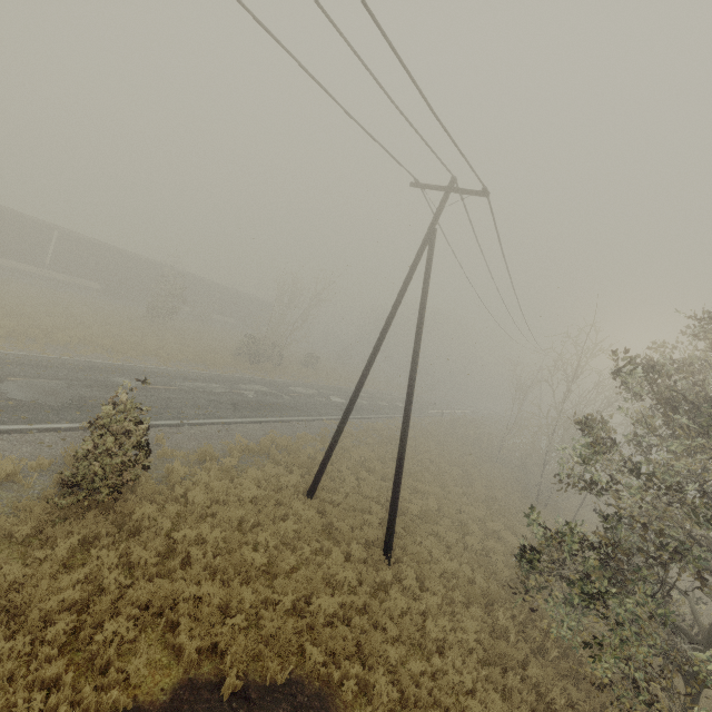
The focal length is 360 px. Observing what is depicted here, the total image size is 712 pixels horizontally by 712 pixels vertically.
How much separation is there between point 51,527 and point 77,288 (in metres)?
34.1

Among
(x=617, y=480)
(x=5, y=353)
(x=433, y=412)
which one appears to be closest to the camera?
(x=617, y=480)

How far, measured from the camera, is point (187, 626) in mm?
6676

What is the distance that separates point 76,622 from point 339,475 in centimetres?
1049

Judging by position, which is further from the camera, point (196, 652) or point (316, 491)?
point (316, 491)

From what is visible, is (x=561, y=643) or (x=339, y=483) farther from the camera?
(x=339, y=483)

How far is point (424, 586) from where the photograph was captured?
11.1 meters

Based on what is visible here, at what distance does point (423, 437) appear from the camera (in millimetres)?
27938

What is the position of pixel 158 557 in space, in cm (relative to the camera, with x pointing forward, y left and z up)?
(767, 426, -435)

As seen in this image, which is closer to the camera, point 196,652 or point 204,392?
point 196,652

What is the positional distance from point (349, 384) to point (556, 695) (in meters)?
34.7

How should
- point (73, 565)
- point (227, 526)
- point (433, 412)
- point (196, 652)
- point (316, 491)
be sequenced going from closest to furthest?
point (196, 652)
point (73, 565)
point (227, 526)
point (316, 491)
point (433, 412)

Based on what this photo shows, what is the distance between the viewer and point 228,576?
8.43 meters

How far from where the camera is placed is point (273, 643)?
286 inches

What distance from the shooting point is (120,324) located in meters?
28.1

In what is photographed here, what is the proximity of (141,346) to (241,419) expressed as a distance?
1146cm

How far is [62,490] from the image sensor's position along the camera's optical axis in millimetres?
8828

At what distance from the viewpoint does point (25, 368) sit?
14352 mm

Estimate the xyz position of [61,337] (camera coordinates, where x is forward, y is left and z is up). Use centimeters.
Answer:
(1892, 1564, 98)

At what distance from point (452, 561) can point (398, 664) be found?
5823mm
